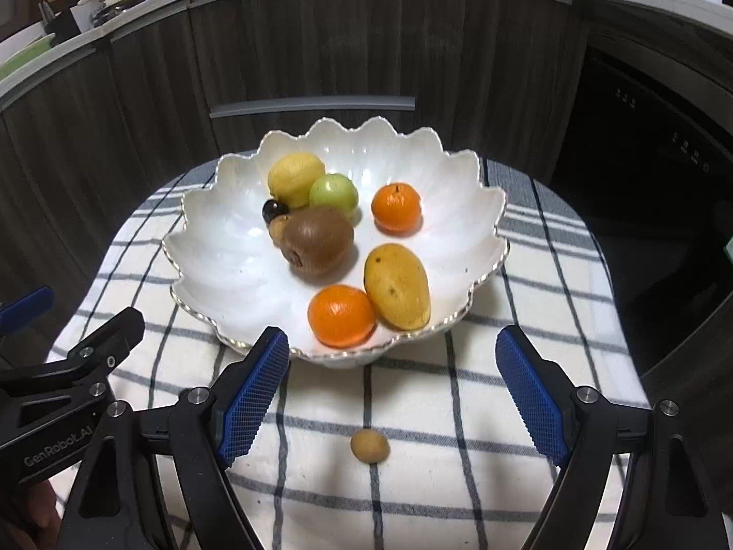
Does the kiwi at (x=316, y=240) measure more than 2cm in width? yes
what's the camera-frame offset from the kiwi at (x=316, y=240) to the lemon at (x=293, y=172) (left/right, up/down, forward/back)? left 3.8cm; up 6.6cm; forward 5.7cm
